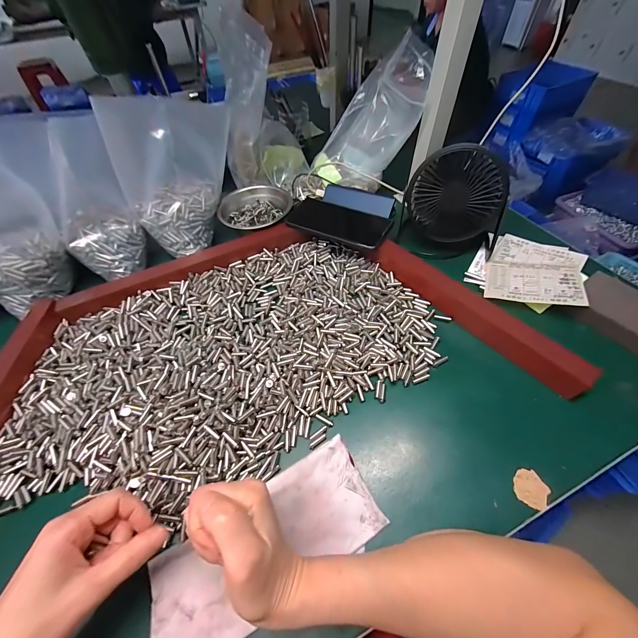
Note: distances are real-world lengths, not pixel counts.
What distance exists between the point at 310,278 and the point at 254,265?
95 mm

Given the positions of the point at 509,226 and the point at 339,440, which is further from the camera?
the point at 509,226

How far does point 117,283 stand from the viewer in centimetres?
43.0

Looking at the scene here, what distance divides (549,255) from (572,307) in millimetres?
106

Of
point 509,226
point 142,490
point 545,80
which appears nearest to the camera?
point 142,490

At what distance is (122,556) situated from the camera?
7.90 inches

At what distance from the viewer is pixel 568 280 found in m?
0.379

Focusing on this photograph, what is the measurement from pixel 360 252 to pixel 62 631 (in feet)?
1.541

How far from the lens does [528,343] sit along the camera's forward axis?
32.4 cm

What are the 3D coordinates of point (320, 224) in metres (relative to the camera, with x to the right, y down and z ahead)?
(0.005, -0.284, 0.870)

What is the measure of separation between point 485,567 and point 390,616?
0.072 meters

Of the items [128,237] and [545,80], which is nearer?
[128,237]

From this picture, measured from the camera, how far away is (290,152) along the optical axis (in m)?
0.535

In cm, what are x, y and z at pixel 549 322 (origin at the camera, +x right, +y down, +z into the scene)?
(29.4, 0.5, 36.9)

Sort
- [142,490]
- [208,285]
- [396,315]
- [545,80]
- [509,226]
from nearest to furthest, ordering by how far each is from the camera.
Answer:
[142,490] → [396,315] → [208,285] → [509,226] → [545,80]

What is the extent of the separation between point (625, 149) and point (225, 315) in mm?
2309

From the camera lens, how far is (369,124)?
1.688 ft

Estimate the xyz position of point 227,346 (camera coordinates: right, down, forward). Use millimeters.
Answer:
(-118, 35, 373)

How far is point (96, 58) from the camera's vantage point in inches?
16.47

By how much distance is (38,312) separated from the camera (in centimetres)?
39.8

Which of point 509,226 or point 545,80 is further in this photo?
point 545,80

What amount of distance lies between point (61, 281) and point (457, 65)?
63.6 cm

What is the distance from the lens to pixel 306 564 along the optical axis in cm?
19.8
